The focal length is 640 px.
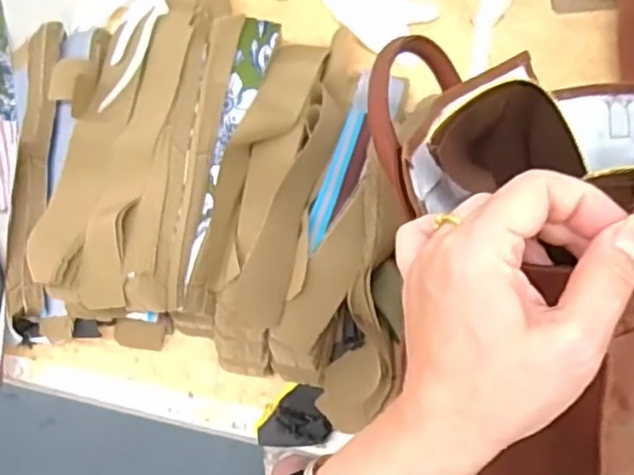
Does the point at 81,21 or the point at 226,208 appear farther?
the point at 81,21

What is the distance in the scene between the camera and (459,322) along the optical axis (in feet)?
0.80

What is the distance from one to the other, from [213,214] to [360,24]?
234mm

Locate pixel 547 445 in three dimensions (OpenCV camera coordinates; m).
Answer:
(0.115, 0.106, 0.332)

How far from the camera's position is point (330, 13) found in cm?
62.2

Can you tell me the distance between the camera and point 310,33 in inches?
24.35

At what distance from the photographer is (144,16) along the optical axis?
22.38 inches

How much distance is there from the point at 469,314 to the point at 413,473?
6.5cm

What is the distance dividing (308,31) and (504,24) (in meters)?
0.17

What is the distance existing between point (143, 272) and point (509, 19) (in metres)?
0.40

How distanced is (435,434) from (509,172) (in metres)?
0.24

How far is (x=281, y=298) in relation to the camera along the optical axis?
511 millimetres

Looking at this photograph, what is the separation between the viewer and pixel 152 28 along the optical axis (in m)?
0.57

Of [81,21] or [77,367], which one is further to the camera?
[81,21]

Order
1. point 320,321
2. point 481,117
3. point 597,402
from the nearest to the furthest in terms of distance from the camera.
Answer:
point 597,402, point 481,117, point 320,321

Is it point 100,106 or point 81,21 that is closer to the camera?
point 100,106

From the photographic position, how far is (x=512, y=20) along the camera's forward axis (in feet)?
2.06

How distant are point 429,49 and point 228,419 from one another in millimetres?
315

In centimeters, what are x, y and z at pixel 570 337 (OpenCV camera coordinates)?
(8.6, 3.5, 23.0)

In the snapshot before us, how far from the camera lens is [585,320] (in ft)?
0.76

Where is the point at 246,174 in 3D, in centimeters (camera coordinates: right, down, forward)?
(-6.0, -5.1, 53.8)

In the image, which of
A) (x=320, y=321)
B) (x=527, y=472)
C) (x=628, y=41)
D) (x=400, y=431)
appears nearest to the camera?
(x=400, y=431)

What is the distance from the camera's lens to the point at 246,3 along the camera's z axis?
0.62 m
